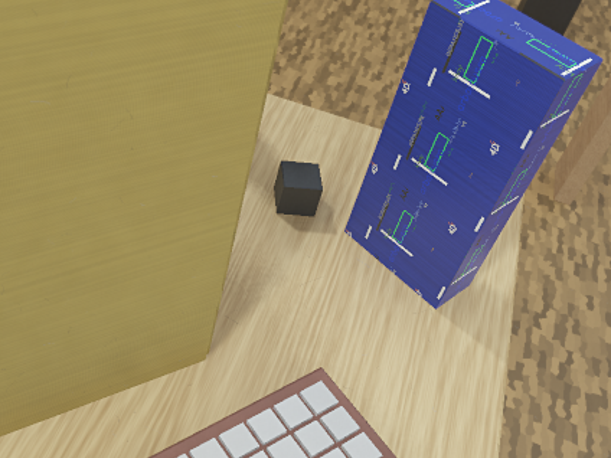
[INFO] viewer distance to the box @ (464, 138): 18.0 inches
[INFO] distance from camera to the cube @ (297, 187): 21.5 inches
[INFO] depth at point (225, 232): 14.8 inches
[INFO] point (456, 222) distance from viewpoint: 19.2 inches
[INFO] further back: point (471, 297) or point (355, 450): point (471, 297)
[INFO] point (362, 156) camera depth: 25.0 inches
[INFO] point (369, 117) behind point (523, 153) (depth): 61.7 inches
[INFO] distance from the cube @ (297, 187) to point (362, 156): 4.2 inches
